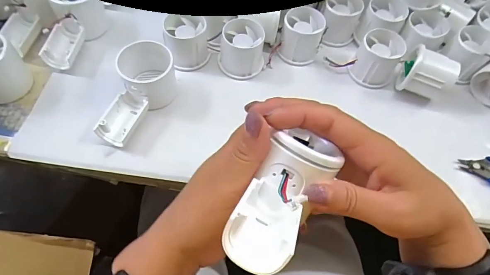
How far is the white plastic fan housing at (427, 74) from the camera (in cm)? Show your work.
Edge pixels: (403, 62), (453, 87)
Real size ≈ 6.8 cm
Size in pixels = sqrt((453 - 403)^2 + (87 - 62)^2) = 56 px
Focal length ≈ 320 px
Distance = focal length * real size / size in pixels = 320 * 6.8 / 56 = 38.9 cm
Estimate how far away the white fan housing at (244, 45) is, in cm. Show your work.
Edge pixels: (241, 18), (241, 80)
Real size ≈ 7.8 cm
Size in pixels = 80 - 18 = 62 px
Distance = focal length * real size / size in pixels = 320 * 7.8 / 62 = 40.3 cm
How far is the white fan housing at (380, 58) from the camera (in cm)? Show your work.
Edge pixels: (392, 30), (363, 86)
Real size ≈ 8.0 cm
Size in pixels = sqrt((392 - 363)^2 + (86 - 30)^2) = 63 px
Distance = focal length * real size / size in pixels = 320 * 8.0 / 63 = 40.6 cm
